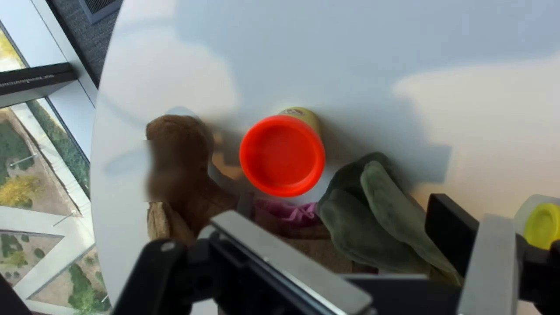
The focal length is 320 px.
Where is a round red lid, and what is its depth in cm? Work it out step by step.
Location: (284, 153)
Edges: (240, 161), (324, 146)
Span in the image = sqrt((324 - 240)**2 + (161 - 146)**2) = 85 px
True span ~ 5.2 cm
Depth = focal length * true span / span in the image = 320 * 5.2 / 85 = 19.6 cm
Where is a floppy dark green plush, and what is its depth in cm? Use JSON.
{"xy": [372, 209], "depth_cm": 17.7}
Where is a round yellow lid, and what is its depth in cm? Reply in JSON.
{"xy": [542, 225], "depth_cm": 20.7}
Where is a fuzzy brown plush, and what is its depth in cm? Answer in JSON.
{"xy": [184, 162], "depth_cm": 22.3}
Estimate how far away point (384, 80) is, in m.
0.213
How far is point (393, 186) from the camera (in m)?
0.195
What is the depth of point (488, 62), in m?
0.195
